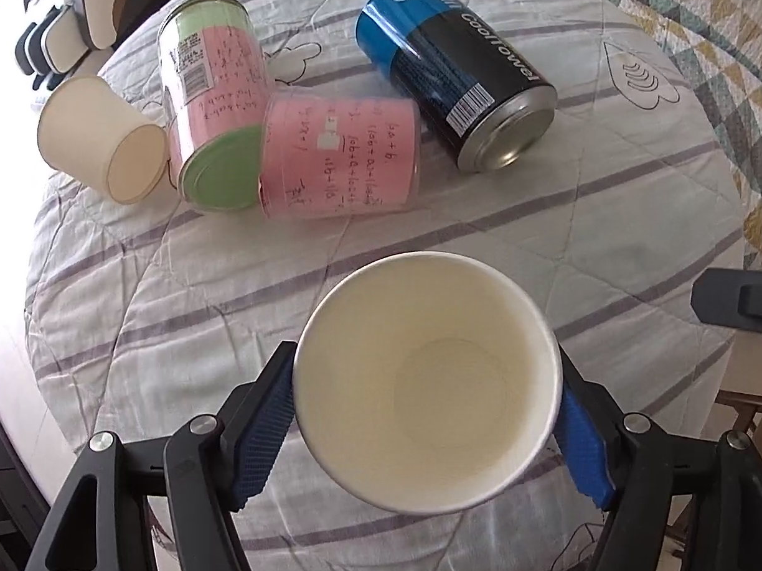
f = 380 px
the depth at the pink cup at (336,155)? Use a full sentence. Measured from the camera, the pink cup at (336,155) is 5.9in away.
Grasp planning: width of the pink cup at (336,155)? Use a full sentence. The breadth of the pink cup at (336,155) is about 2.5in.
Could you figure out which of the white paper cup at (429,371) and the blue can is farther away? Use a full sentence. Checking the white paper cup at (429,371) against the blue can, the farther from the camera turns out to be the blue can.
